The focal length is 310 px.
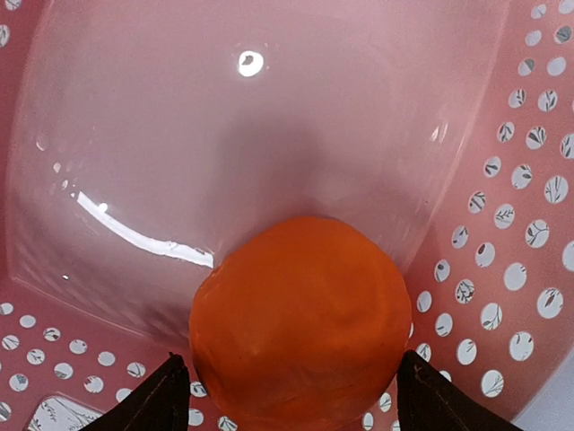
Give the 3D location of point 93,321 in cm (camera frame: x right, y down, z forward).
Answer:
(-9.4, 5.2, 12.1)

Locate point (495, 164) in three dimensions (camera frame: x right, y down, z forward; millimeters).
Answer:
(75, -18, 92)

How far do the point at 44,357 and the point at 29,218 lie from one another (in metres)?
0.06

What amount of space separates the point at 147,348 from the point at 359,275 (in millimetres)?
103

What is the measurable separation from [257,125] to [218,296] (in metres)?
0.06

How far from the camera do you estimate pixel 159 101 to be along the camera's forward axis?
0.10 metres

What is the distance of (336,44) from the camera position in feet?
0.32

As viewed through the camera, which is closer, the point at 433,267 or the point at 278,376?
the point at 278,376

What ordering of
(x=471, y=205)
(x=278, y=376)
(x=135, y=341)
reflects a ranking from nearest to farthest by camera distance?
1. (x=278, y=376)
2. (x=471, y=205)
3. (x=135, y=341)

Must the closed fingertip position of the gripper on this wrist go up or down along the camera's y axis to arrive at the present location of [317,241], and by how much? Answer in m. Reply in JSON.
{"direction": "up", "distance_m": 0.044}

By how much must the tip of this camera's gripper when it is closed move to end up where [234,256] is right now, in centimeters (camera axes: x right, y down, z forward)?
(-2.0, -3.8, 0.9)

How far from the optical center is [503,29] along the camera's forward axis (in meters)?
0.09

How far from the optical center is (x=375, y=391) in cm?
8.3

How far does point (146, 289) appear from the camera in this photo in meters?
0.12

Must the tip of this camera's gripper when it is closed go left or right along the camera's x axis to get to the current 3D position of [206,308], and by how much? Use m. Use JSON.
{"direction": "left", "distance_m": 0.027}

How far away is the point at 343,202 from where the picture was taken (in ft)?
0.38

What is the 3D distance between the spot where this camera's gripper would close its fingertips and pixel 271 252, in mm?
41

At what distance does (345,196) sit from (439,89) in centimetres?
5.9

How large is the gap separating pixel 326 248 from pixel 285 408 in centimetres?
5.2

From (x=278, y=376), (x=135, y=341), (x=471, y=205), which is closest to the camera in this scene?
(x=278, y=376)

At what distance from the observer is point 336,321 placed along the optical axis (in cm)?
8.1

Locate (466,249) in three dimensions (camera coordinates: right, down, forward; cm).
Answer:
(6.5, 1.3, 9.8)

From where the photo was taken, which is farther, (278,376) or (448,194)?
(448,194)

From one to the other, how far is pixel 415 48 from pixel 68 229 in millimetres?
162

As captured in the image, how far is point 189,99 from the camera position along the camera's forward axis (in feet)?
0.33

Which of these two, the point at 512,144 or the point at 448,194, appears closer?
the point at 512,144

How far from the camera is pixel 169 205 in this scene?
111mm
